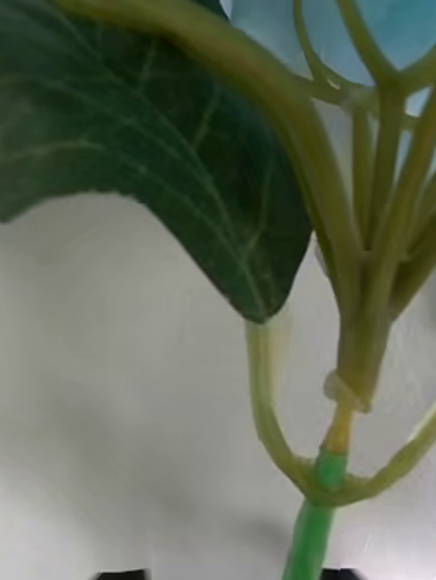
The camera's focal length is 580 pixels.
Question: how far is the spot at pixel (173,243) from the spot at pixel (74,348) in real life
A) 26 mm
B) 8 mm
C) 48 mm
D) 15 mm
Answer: A

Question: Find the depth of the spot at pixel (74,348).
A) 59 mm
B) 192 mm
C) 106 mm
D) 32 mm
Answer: C

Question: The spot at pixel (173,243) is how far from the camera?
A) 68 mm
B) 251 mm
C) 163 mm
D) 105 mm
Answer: D

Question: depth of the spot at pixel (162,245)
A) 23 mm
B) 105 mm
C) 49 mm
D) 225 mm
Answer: B

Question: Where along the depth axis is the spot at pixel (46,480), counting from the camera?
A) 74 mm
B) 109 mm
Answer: B

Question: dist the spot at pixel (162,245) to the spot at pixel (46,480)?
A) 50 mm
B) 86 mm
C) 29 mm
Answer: A

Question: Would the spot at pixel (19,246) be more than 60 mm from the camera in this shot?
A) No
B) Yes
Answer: B

